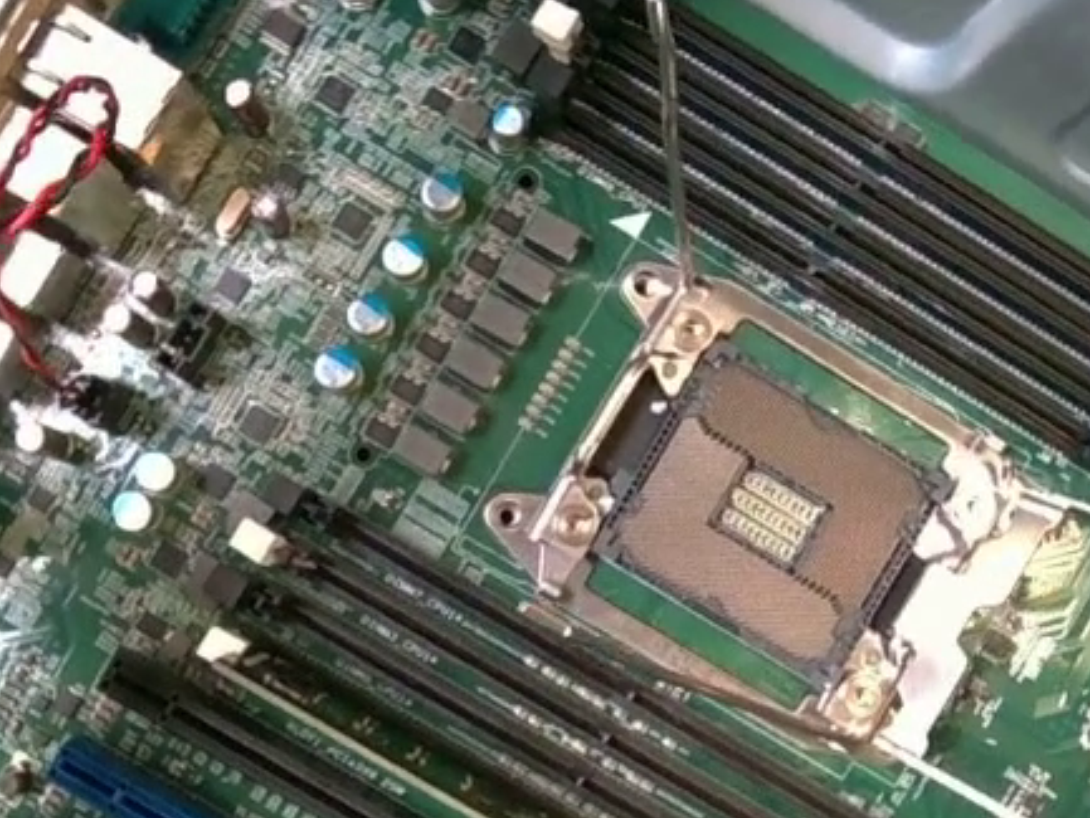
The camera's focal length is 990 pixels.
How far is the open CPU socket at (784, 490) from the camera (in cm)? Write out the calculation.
Real size ≈ 7.8 cm
Edges: (679, 676), (859, 359)
Apparent size = √((859 - 679)² + (676 - 359)²) = 365 px
Depth = focal length × real size / apparent size = 990 × 7.8 / 365 = 21.2 cm
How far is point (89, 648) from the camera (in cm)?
20.5
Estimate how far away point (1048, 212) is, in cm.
20.9
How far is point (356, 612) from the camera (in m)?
0.205
